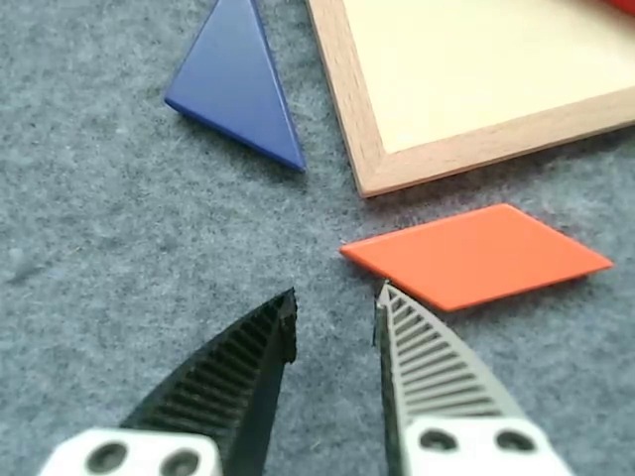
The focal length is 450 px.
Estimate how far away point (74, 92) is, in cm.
14.1
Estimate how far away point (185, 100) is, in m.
0.130
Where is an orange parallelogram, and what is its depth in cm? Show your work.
Location: (483, 255)
Endpoints: (464, 213), (487, 300)
Size in pixels = √((487 - 464)² + (300 - 213)²) = 90 px
Real size ≈ 2.5 cm
Depth = focal length × real size / size in pixels = 450 × 2.5 / 90 = 12.5 cm
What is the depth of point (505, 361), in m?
0.130
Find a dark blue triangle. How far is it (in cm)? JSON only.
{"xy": [225, 86], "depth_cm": 13.0}
